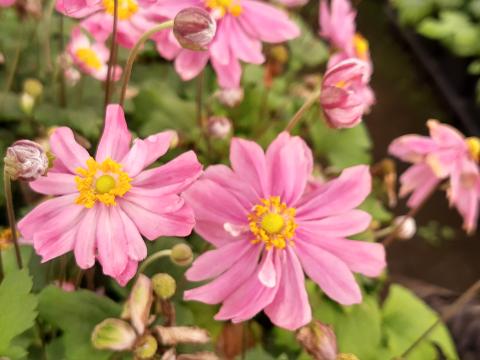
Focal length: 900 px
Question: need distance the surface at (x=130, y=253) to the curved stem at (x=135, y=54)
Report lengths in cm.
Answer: 6.6 cm

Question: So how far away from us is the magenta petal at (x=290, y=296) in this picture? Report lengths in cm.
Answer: 29.8 cm

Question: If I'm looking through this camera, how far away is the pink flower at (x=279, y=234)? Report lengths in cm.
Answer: 30.8 cm

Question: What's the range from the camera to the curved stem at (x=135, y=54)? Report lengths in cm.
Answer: 29.3 cm

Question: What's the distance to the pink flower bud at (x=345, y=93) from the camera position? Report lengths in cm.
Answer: 29.9 cm

